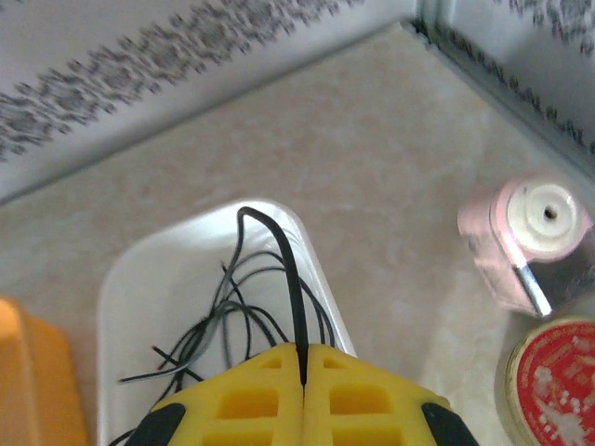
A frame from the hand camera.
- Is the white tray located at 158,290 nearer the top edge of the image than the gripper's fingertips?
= yes
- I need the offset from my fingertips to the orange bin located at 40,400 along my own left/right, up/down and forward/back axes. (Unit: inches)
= left by 6.9 / down by 5.6 / forward by 4.1
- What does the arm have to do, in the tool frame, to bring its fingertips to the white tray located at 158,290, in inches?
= left by 4.7 / down by 4.4 / forward by 7.4
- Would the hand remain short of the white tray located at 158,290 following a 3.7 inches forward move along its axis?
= yes
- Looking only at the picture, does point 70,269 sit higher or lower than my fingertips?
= higher
